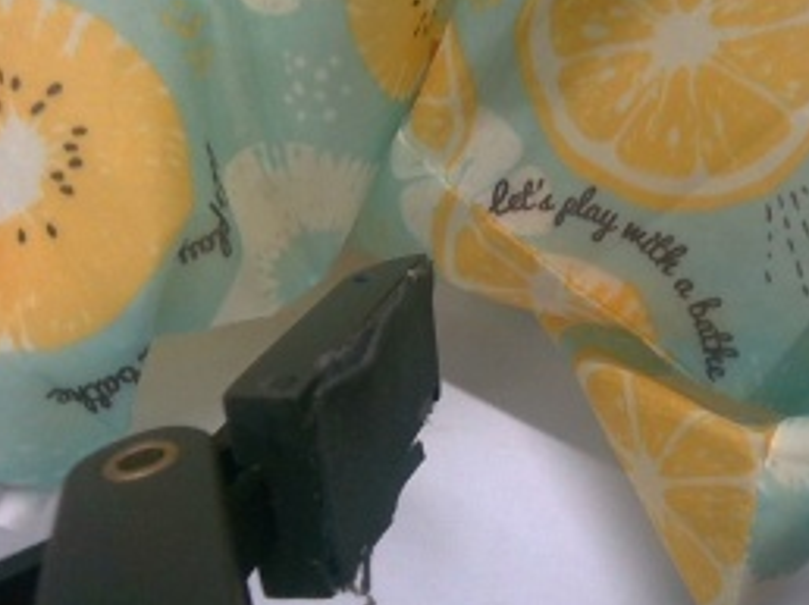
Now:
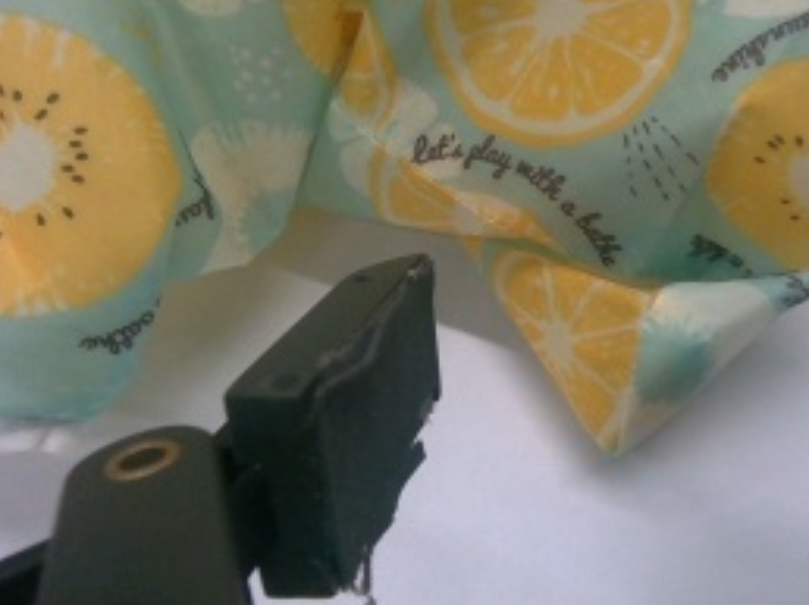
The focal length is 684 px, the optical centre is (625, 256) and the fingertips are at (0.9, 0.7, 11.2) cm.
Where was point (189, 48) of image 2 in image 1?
[242, 53]
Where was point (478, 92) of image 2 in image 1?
[575, 130]
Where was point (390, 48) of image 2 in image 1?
[471, 68]
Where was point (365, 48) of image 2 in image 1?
[442, 67]
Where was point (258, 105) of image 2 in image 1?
[308, 125]
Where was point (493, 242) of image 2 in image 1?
[578, 330]
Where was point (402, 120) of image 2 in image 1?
[479, 158]
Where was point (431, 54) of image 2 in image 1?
[520, 79]
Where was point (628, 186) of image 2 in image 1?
[763, 270]
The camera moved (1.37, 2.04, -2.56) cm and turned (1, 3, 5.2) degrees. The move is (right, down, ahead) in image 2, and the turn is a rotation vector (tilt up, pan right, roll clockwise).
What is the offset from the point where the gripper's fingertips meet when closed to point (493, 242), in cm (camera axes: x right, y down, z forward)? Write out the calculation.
In image 1: (578, 330)
Lens distortion: small
With the camera's turn undone = (578, 330) rotated by (-1, -3, -5.2) degrees = (549, 348)
Shift in y = 348 − 242 = 106 px
Pixels from centre = 348 − 256 = 92 px
Depth = (focal length × move down − pixels from centre × move ahead) / shift = (684 × 2.04 − 92 × (-2.56)) / 106 = (1395.36 − (-235.52)) / 106 = 1630.88 / 106 = 15.4 cm
Right of the camera = (x − centre x) × depth / focal length = (493 − 625) × 15.4 / 684 = -3.0 cm
Down from the camera = (y − centre y) × depth / focal length = (242 − 256) × 15.4 / 684 = -0.3 cm
Offset = (right, down, depth) − fingertips = (-3.0, -0.3, 15.4) − (0.9, 0.7, 11.2) = (-3.9, -1.0, 4.2) cm
If I closed now, would that point be between the fingertips? no
